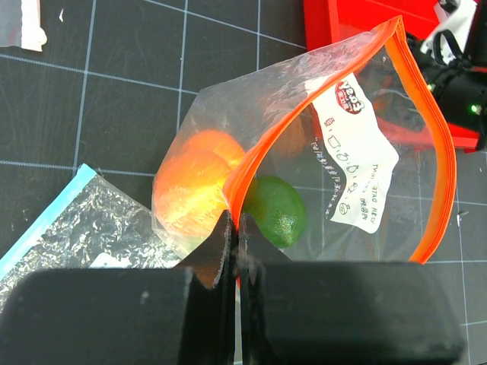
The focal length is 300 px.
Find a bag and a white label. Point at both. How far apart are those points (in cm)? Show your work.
Bag: at (340, 122), depth ≈ 19.0 cm
White label: at (358, 146), depth ≈ 20.0 cm
Difference across the image ≈ 2.1 cm
Depth difference = 20.0 - 19.0 = 1.0 cm
Distance = sqrt(difference across the image^2 + depth difference^2) = sqrt(2.1^2 + 1.0^2) = 2.3 cm
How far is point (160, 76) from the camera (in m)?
0.355
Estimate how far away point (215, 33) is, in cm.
39.2
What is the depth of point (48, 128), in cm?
30.2
